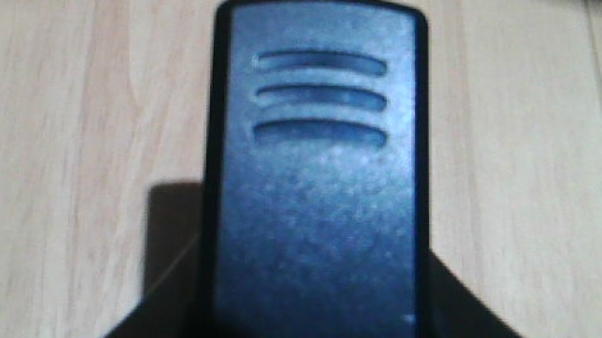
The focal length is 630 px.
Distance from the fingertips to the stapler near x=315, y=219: 48 millimetres.
